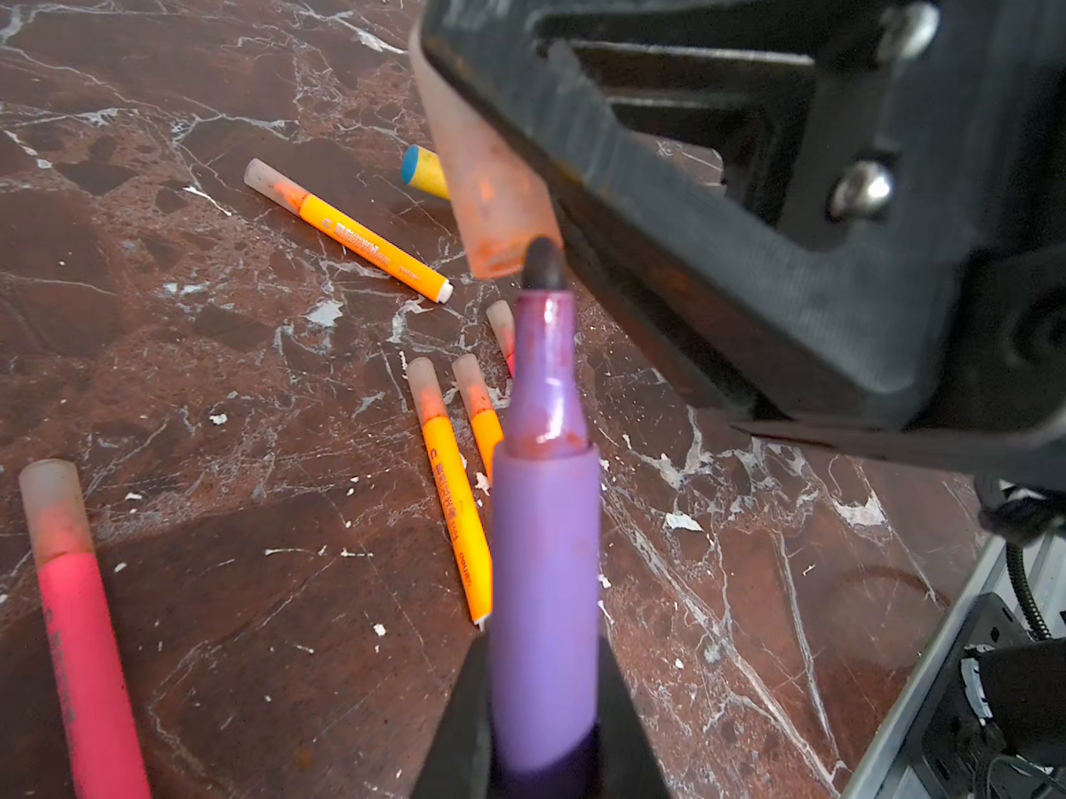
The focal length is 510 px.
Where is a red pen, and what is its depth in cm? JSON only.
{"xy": [106, 761], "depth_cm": 15.6}
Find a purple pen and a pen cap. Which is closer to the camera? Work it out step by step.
Purple pen: pixel (559, 447), depth ≈ 6.5 cm
Pen cap: pixel (56, 519), depth ≈ 17.8 cm
Depths: 6.5 < 17.8
Closer: purple pen
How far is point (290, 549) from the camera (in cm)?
21.6
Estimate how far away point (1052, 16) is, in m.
0.064
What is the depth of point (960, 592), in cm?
41.2
